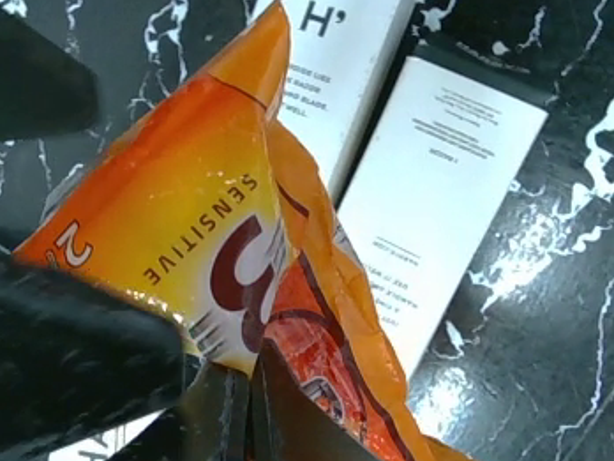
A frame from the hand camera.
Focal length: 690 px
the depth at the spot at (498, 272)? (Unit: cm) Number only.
30.9
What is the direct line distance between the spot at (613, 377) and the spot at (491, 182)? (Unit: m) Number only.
0.105
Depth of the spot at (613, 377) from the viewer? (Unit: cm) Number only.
30.2
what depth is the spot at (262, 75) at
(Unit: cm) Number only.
11.3
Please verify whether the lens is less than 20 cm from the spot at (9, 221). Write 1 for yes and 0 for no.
0
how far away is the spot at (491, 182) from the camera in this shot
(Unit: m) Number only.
0.272
